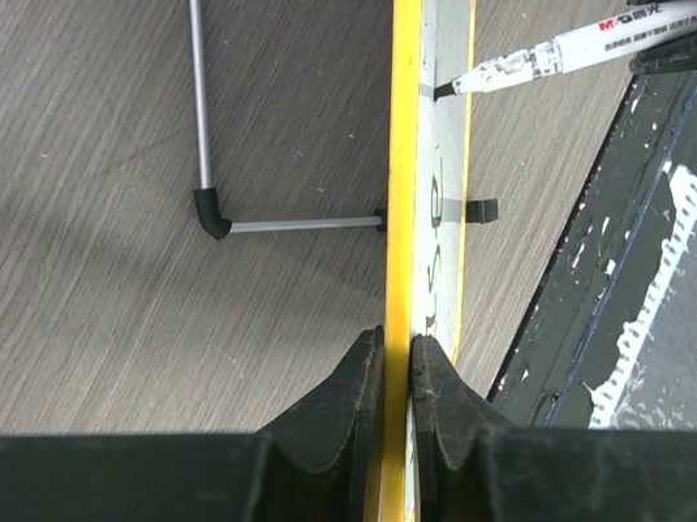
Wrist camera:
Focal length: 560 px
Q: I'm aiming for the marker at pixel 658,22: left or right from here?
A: right
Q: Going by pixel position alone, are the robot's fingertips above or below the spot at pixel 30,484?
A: above
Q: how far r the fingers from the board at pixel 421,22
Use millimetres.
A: 78
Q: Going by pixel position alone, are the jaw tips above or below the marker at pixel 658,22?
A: below
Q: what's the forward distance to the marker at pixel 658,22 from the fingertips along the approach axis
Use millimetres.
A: 55
